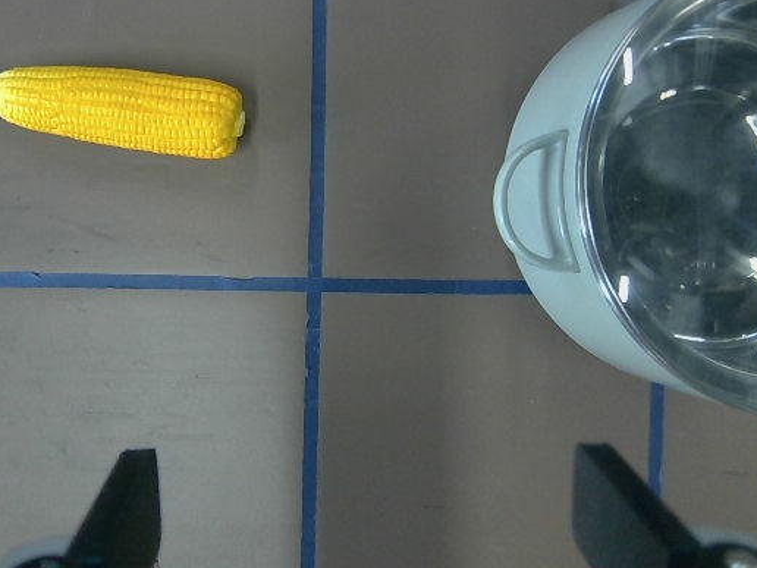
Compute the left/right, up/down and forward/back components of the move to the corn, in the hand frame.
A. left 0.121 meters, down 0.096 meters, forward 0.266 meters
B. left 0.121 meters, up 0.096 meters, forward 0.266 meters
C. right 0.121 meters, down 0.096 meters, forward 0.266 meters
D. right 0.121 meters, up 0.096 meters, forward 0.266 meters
B. left 0.121 meters, up 0.096 meters, forward 0.266 meters
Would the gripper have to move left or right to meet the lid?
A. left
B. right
B. right
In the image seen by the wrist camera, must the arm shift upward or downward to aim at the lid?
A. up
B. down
A. up
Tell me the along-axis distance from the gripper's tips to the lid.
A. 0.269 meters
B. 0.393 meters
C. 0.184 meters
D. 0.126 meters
A. 0.269 meters
